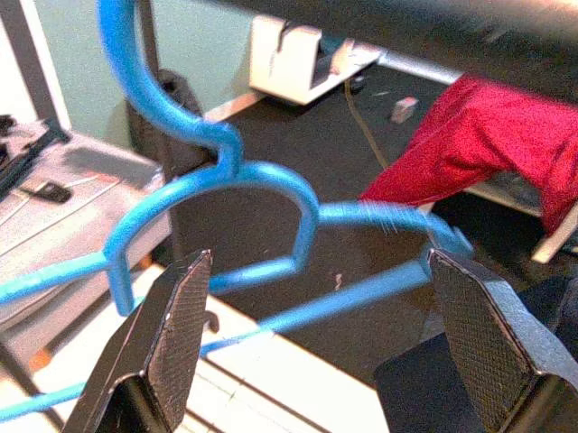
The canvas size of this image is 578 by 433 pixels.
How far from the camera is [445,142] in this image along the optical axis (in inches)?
44.08

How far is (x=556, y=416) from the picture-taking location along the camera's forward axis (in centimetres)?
6.7

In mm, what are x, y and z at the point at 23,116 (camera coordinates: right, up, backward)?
(-755, 265, -1018)

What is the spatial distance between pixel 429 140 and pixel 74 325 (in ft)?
3.796

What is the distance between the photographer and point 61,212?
0.727 metres

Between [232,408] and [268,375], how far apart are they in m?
0.110

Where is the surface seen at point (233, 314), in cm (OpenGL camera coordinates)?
(-15.3, -28.3, -98.5)

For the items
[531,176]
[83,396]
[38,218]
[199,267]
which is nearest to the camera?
[83,396]

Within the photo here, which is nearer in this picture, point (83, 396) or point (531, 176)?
point (83, 396)

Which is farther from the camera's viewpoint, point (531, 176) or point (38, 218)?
point (531, 176)

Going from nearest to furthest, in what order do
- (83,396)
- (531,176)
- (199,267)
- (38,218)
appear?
(83,396)
(199,267)
(38,218)
(531,176)

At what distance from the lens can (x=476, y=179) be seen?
109.8 centimetres

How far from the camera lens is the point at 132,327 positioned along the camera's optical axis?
0.074 metres

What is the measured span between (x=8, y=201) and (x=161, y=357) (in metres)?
0.854

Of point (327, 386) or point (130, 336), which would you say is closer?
point (130, 336)

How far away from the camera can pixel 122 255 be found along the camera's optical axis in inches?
5.73

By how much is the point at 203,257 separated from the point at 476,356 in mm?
72

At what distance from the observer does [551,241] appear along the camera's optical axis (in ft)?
4.009

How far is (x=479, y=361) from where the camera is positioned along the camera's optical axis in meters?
0.080

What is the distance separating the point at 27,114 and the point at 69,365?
0.707 m

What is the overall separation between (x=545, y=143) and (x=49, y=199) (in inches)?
49.89

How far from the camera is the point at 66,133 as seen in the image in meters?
0.935

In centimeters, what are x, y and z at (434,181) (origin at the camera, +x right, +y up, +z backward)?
(46.0, 9.2, -114.6)
